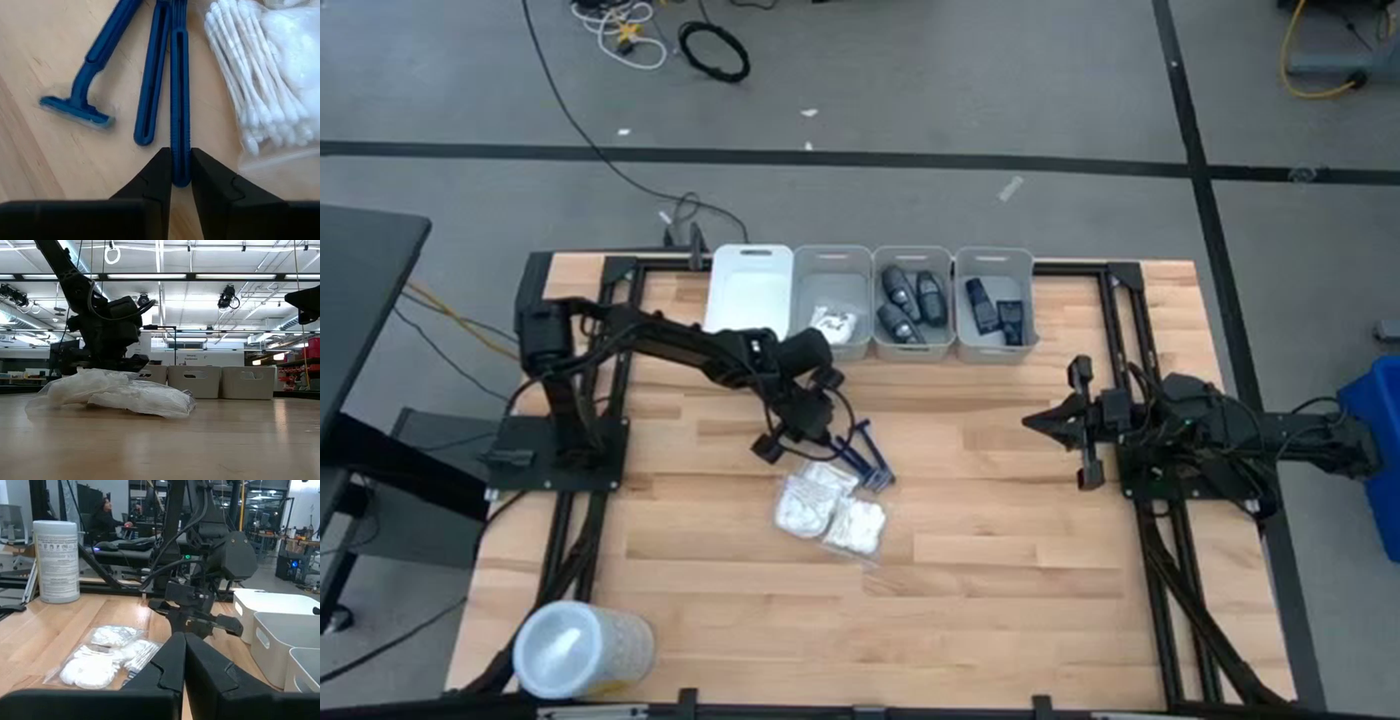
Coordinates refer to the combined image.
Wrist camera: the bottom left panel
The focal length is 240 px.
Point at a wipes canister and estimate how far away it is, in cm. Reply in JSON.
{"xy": [56, 561], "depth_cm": 61.0}
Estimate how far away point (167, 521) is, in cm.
65.2
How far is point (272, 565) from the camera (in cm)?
496.8
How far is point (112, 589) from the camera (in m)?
0.732
